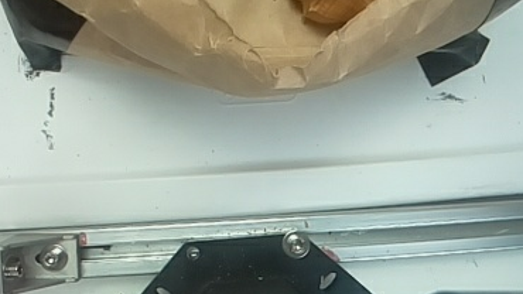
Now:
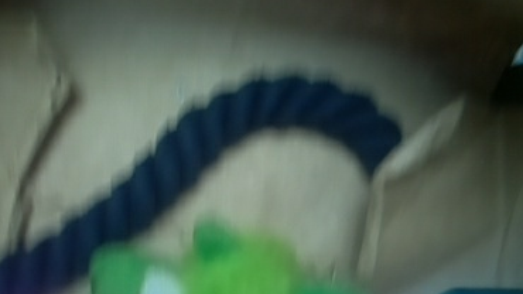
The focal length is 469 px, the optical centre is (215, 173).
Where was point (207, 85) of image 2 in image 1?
out of view
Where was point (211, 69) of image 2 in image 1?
out of view
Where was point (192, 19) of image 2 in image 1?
out of view
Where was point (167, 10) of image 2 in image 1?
out of view
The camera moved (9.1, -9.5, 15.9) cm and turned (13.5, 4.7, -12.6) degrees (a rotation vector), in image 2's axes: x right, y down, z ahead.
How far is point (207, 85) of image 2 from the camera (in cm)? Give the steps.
Match in image 1: out of view, so can't triangulate
Depth by eye ≈ 15.8 cm
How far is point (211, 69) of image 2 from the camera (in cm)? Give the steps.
Match in image 1: out of view, so can't triangulate
Depth by eye ≈ 15.8 cm
